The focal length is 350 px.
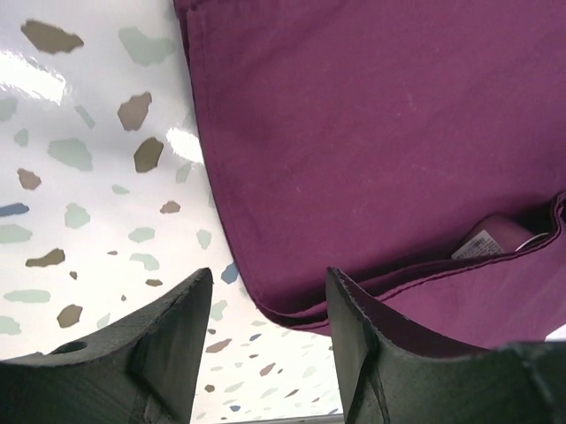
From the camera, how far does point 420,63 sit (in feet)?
0.660

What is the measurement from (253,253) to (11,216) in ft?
0.439

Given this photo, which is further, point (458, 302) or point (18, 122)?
point (458, 302)

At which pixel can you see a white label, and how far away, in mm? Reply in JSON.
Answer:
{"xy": [485, 242], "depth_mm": 316}

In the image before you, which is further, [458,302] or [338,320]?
[458,302]

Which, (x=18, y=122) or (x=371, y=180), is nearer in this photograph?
(x=18, y=122)

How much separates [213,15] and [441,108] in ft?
0.513

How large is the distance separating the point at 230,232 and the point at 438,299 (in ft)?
0.667

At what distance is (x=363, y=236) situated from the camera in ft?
0.890

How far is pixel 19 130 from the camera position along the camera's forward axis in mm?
148

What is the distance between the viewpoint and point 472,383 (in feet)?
0.140

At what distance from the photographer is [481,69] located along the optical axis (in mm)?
220

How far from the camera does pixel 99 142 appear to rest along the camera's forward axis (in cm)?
16.3

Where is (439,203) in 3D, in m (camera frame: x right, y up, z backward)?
(0.124, 0.009, -0.284)

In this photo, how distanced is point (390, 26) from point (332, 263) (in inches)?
6.63

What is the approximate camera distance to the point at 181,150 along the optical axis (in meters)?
0.181

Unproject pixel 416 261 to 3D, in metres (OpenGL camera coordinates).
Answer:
(0.119, -0.044, -0.321)

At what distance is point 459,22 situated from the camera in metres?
0.194
